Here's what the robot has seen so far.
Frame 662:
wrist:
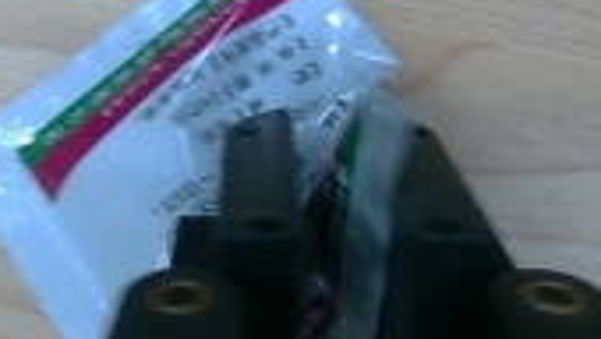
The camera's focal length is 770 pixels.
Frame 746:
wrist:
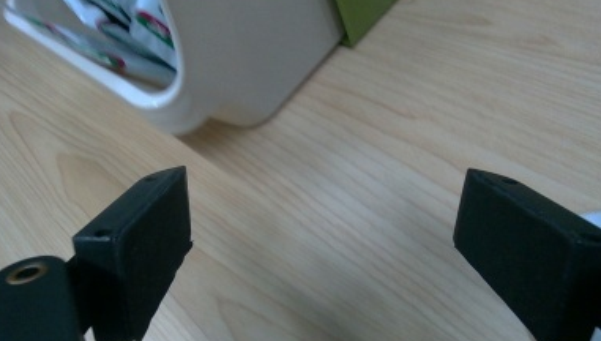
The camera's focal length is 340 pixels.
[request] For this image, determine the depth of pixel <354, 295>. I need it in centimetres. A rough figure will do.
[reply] About 14 centimetres from the camera.
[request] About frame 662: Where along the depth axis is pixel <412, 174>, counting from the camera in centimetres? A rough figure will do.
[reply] I'd say 9 centimetres.
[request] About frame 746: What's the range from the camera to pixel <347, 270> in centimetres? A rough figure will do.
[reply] Roughly 14 centimetres from the viewpoint.
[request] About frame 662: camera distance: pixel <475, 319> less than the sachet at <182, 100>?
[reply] Yep
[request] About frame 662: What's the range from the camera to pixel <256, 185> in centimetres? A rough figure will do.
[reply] Roughly 9 centimetres from the viewpoint.
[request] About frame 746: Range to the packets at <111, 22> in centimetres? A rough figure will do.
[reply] The packets at <111, 22> sits about 14 centimetres away.
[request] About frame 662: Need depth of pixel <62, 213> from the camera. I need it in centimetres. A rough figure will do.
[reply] 12 centimetres, roughly.
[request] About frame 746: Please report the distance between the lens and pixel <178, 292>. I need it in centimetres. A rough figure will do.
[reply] Roughly 14 centimetres from the viewpoint.
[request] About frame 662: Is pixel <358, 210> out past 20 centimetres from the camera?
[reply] Nope
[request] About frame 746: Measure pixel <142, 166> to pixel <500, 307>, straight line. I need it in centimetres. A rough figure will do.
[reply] The distance is about 17 centimetres.
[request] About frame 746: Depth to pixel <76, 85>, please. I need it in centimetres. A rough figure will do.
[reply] Depth: 22 centimetres.
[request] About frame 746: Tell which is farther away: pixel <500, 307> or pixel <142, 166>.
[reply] Pixel <142, 166>, I'd say.
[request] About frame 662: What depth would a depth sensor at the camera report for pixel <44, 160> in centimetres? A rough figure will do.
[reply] It's 12 centimetres away.
